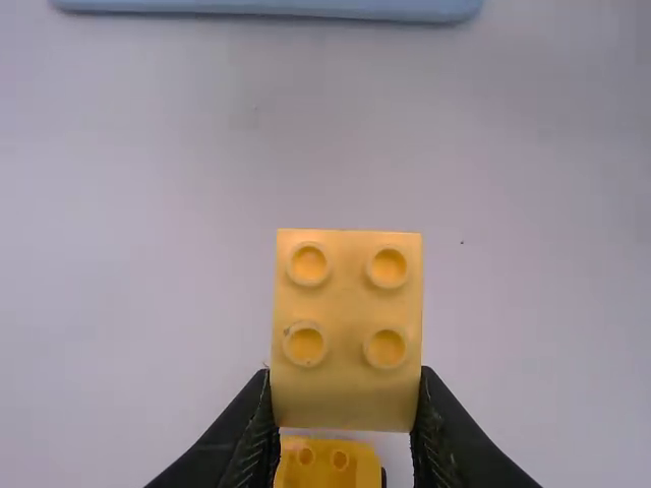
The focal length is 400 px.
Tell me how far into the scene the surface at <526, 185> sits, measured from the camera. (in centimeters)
26.3 centimeters
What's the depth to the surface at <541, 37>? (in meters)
0.312 meters
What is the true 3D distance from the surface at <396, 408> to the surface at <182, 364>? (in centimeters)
17.5 centimeters
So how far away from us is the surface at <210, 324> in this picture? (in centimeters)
23.3 centimeters
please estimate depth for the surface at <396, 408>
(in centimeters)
8.4 centimeters
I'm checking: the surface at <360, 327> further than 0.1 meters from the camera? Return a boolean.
false
